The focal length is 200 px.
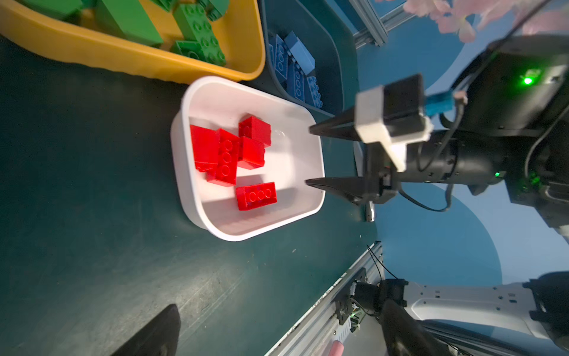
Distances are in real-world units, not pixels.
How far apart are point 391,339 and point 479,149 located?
212 mm

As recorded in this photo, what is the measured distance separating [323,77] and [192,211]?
414 millimetres

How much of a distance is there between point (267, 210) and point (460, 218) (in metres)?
0.68

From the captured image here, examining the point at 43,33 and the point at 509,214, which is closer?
the point at 43,33

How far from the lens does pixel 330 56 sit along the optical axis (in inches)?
17.03

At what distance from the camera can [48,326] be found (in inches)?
6.01

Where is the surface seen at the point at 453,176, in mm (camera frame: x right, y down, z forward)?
(179, -18, 206)

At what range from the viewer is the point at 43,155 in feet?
0.51

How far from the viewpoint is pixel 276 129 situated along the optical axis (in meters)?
0.35

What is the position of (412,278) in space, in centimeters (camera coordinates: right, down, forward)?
(49.6, 29.0, 74.6)

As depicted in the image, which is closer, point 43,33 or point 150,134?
point 43,33

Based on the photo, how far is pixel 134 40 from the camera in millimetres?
184

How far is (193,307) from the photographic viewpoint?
236 millimetres

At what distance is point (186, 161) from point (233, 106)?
0.362 feet

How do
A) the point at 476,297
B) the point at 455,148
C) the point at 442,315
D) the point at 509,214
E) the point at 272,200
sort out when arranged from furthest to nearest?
1. the point at 509,214
2. the point at 442,315
3. the point at 476,297
4. the point at 272,200
5. the point at 455,148

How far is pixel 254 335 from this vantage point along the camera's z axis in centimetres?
30.3

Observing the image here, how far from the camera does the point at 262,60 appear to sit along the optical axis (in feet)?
0.82

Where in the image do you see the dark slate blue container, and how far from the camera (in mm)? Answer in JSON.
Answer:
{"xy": [332, 55], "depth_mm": 431}
